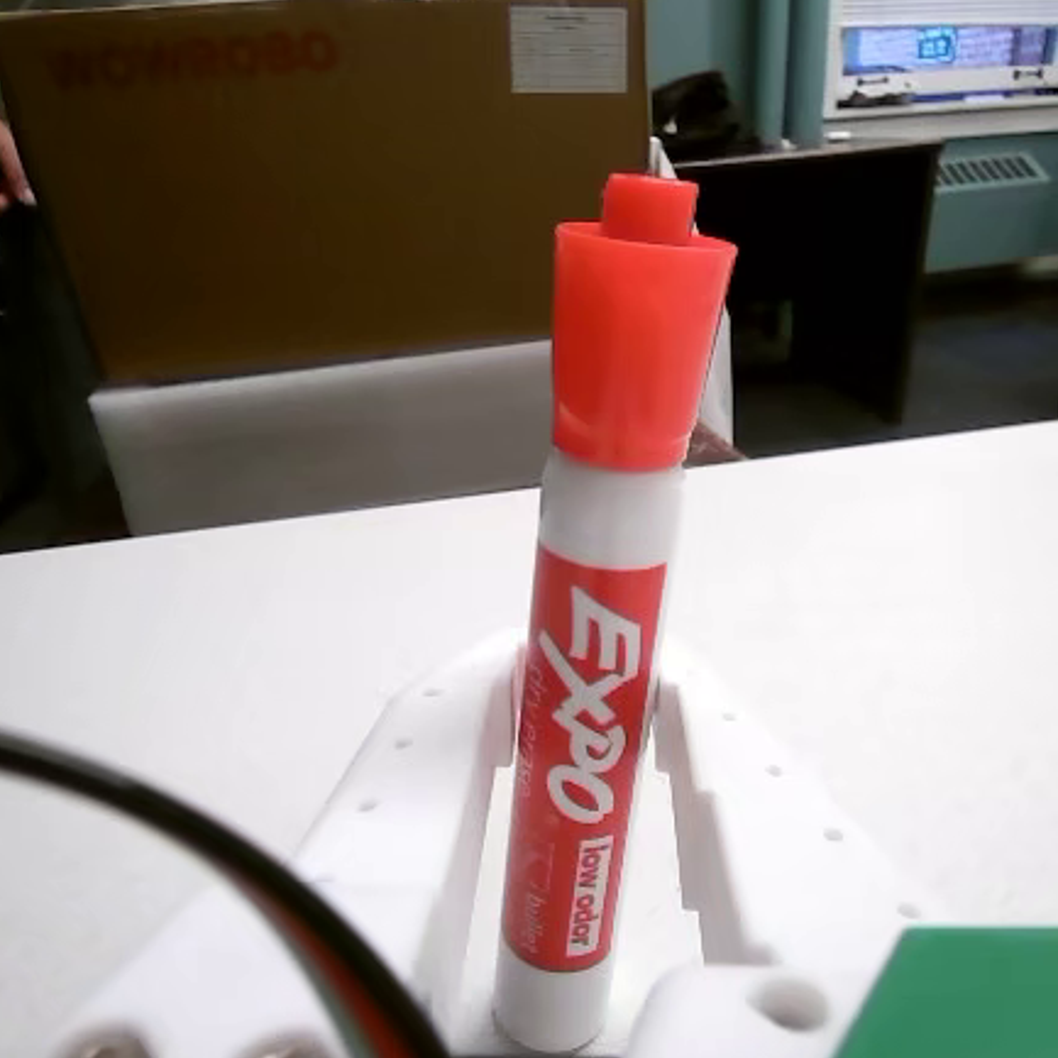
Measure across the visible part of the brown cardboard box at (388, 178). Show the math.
Actual span ≈ 38.0 cm
Endpoints: (40, 200), (642, 163)
Span in the image = √((642 - 40)² + (200 - 163)²) = 603 px
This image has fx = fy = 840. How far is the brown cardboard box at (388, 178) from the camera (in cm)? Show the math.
Depth = focal length · actual span / span in the image = 840 · 38.0 / 603 = 52.9 cm
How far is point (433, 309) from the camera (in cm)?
59.6
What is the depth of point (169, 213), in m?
0.530
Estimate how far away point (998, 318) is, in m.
3.153
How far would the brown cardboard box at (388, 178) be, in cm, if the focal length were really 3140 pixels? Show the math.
Depth = focal length · actual span / span in the image = 3140 · 38.0 / 603 = 197.9 cm
